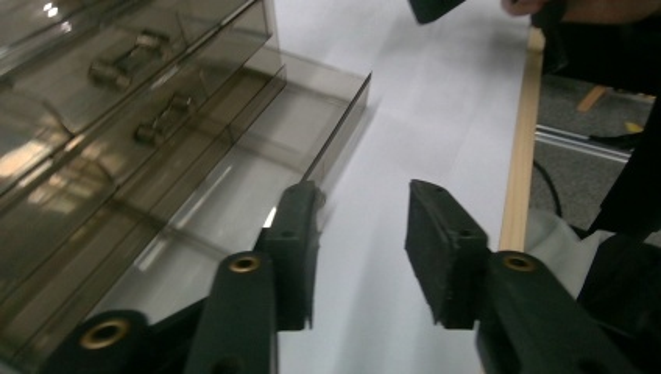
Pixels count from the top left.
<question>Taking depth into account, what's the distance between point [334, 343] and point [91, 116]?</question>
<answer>5.7 inches</answer>
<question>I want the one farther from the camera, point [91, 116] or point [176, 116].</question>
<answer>Point [176, 116]</answer>
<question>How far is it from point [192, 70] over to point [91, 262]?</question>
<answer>4.2 inches</answer>
